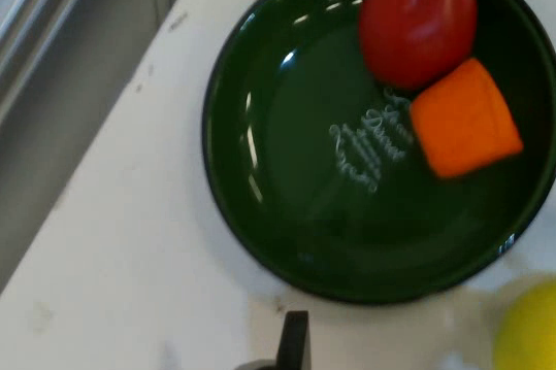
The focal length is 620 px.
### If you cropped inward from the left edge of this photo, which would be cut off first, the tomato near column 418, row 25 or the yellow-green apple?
The tomato.

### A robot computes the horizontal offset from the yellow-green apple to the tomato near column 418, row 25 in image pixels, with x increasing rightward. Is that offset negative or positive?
Negative.

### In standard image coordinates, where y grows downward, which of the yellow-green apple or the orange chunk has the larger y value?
The yellow-green apple.

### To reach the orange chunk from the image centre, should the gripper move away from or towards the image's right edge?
Towards.

